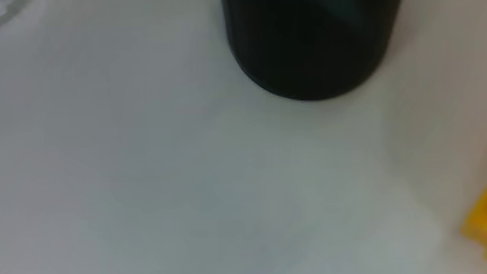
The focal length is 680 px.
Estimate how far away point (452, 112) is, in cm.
32.5
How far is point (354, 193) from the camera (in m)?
0.312
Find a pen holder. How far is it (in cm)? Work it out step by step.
Position in the image: (309, 38)
Opposite edges: (224, 15), (396, 15)
Apparent span = 396 - 224 = 172 px
Real span ≈ 7.1 cm
Distance = focal length · real span / apparent span = 680 · 7.1 / 172 = 28.1 cm
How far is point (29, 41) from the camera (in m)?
0.324
